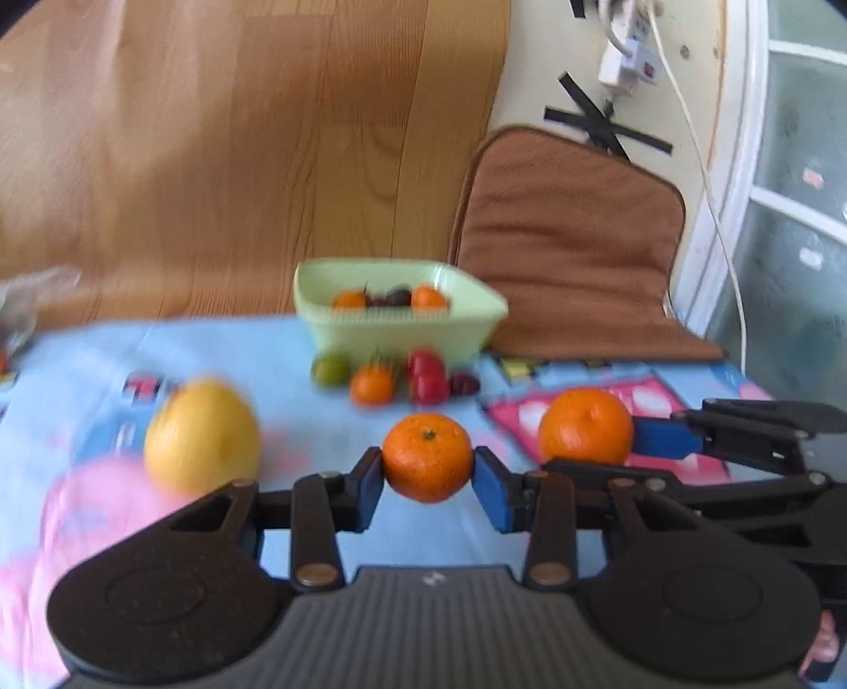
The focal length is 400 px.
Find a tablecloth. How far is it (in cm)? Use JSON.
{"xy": [297, 350], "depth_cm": 31.9}
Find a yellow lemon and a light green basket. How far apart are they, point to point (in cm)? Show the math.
Yellow lemon: pixel (203, 438), depth ≈ 14.8 cm
Light green basket: pixel (397, 329), depth ≈ 28.3 cm
Gap in the image plane ≈ 9.3 cm
Depth gap = 28.3 - 14.8 = 13.5 cm
Distance = √(gap in the image plane² + depth gap²) = √(9.3² + 13.5²) = 16.4 cm
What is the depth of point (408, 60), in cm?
29.8
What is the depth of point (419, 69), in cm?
30.6
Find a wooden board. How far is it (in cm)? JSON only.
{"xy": [239, 149], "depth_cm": 31.2}
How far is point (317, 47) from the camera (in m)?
0.269
